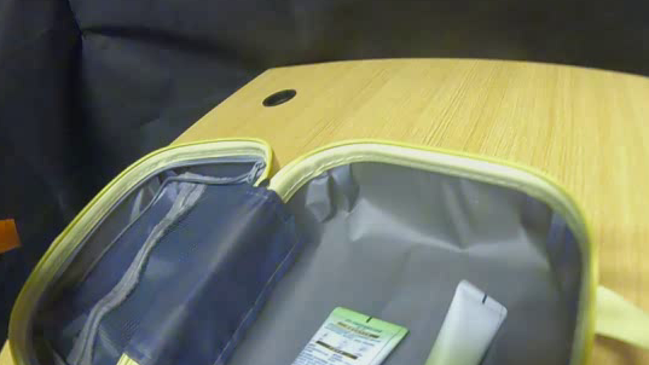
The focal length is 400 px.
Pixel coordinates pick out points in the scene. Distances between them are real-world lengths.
As the crow flies, pixel column 227, row 361 to pixel column 380, row 135 is 30 centimeters.
From the viewpoint of this photo, pixel column 376, row 212 is 30 centimeters away.
Of pixel column 380, row 135 and pixel column 498, row 235, the camera is farther from pixel column 380, row 135.
The distance between the lens and pixel column 227, row 361 is 22 centimeters.
The camera is separated from pixel column 152, row 210 by 38 centimeters.
